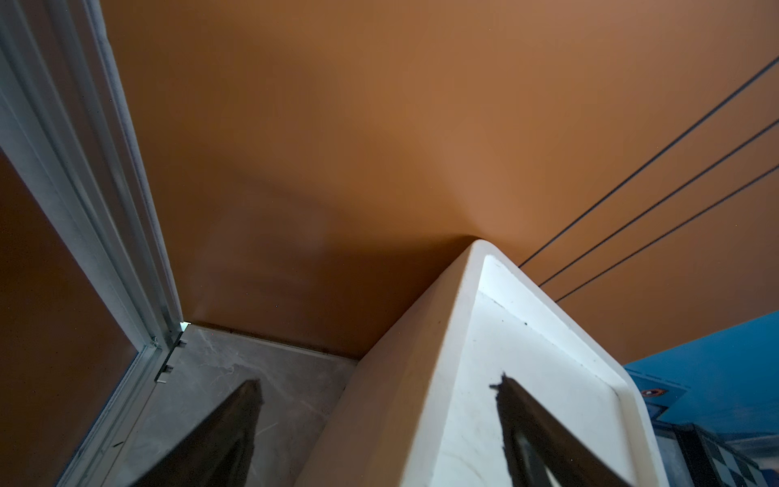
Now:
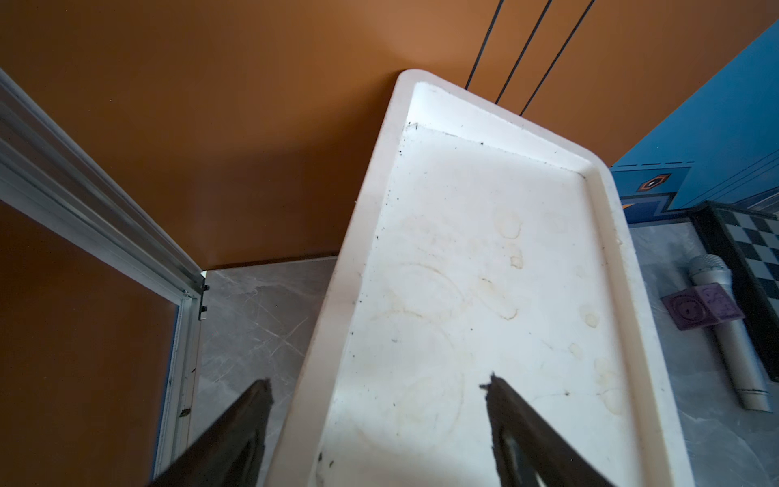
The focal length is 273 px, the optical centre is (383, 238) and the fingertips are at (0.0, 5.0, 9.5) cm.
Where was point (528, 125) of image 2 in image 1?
[574, 327]
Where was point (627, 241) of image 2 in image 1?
out of view
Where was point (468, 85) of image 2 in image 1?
[522, 266]
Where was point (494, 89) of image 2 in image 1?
[541, 277]
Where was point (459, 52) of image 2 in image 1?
[524, 240]
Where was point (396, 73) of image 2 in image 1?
[467, 238]
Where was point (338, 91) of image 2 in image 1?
[406, 230]
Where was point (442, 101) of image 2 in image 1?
[503, 276]
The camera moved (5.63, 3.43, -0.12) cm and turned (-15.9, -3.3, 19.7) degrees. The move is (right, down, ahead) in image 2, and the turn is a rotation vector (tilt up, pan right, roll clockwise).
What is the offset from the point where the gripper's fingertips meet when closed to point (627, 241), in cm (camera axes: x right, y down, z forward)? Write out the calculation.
In image 1: out of view, so can't triangulate
Depth by eye ≈ 19.9 cm
Right of the camera = (x − centre x) × depth ÷ focal length = (627 − 383) × 19.9 ÷ 273 = 17.8 cm
Down from the camera = (y − centre y) × depth ÷ focal length = (241 − 238) × 19.9 ÷ 273 = 0.2 cm
From the fingertips = (right, down, depth) − fingertips = (17.8, 0.2, 19.9) − (0.0, 5.0, 9.5) = (17.8, -4.8, 10.4) cm
Would closing now pinch that exact spot? no
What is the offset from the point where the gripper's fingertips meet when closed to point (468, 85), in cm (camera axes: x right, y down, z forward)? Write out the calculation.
In image 1: (522, 266)
Lens distortion: small
Without the rotation = (522, 266) rotated by (15.9, 3.3, -19.7) degrees = (536, 136)
Shift in x = 536 − 468 = 68 px
Pixels from centre = 536 − 383 = 153 px
Depth = (focal length × move right − pixels from centre × move ahead) ÷ shift = (273 × 5.63 − 153 × (-0.12)) ÷ 68 = (1536.99 − (-18.36)) ÷ 68 = 1555.35 ÷ 68 = 22.9 cm
Right of the camera ≈ 7.2 cm
Down from the camera ≈ -12.1 cm
From the fingertips = (right, down, depth) − fingertips = (7.2, -12.1, 22.9) − (0.0, 5.0, 9.5) = (7.2, -17.1, 13.4) cm
Would closing now pinch that exact spot? no
